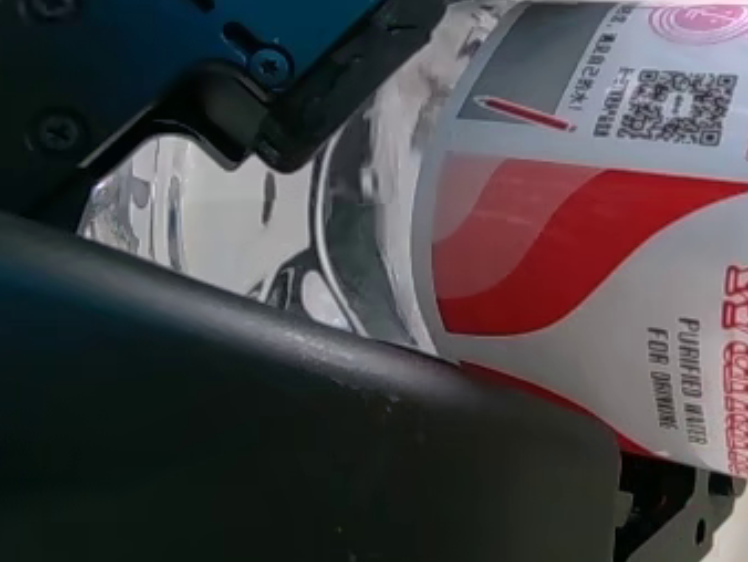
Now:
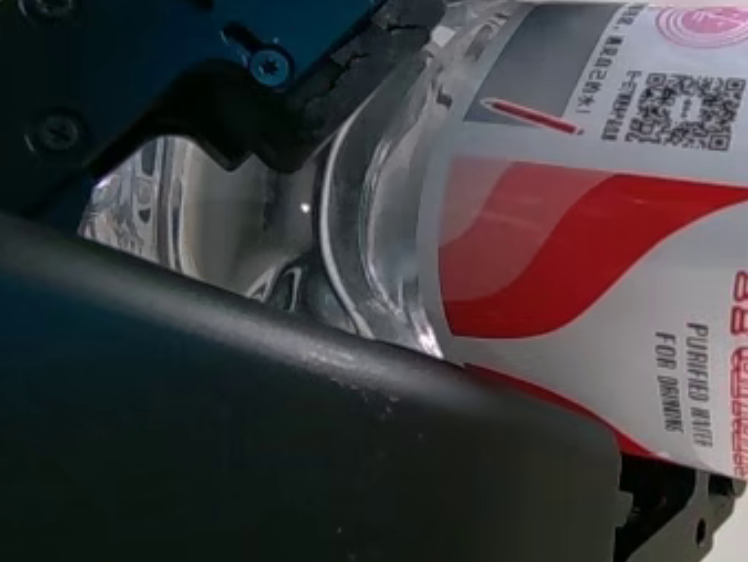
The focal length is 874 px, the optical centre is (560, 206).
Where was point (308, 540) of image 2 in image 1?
on the gripper
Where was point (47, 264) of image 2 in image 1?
on the gripper
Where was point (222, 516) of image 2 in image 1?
on the gripper
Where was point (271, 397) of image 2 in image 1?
on the gripper
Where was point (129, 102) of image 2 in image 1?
on the gripper
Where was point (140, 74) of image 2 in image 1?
on the gripper
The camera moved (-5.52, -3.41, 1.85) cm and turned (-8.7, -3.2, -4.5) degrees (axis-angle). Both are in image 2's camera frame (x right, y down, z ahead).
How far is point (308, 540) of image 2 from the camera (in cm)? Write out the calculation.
Same point in image 1: it moves with the camera, so can't triangulate
Estimated depth ≈ 6.2 cm
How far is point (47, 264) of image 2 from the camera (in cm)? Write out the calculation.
Same point in image 1: it moves with the camera, so can't triangulate
Estimated depth ≈ 5.3 cm
